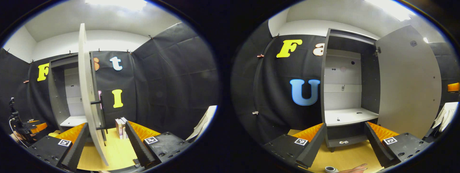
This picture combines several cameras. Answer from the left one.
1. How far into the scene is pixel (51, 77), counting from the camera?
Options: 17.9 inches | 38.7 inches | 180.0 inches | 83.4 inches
17.9 inches
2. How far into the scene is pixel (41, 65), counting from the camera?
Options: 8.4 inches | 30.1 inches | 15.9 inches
30.1 inches
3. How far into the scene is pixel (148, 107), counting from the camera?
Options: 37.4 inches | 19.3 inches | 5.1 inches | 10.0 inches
37.4 inches
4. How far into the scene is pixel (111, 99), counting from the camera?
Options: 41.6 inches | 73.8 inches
41.6 inches
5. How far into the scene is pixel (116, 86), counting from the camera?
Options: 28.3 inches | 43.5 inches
43.5 inches
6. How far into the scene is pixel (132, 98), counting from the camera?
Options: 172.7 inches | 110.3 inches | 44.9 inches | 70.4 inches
44.9 inches
